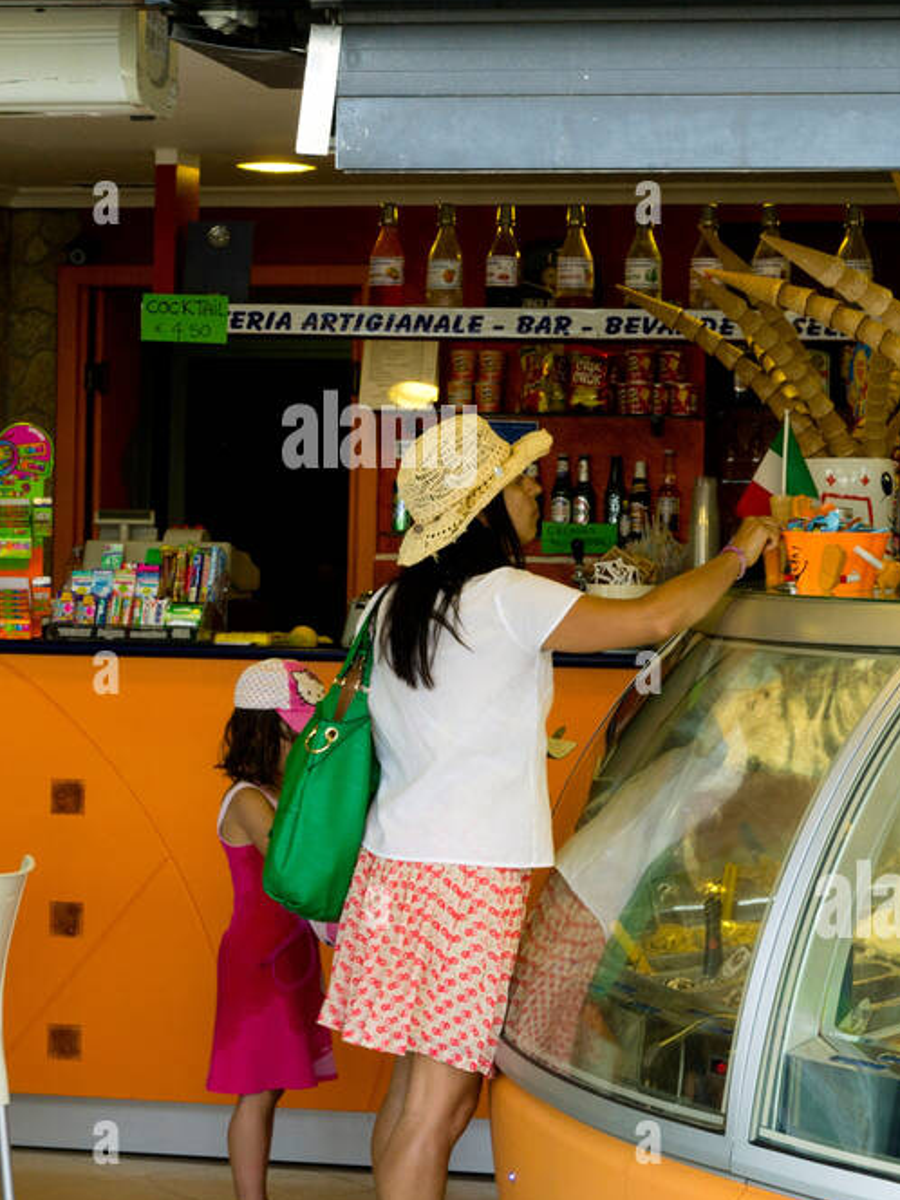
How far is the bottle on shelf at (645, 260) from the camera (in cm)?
705.1
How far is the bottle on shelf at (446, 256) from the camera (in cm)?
718.0
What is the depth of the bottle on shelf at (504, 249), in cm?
750.0
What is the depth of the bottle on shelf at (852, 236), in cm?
625.8
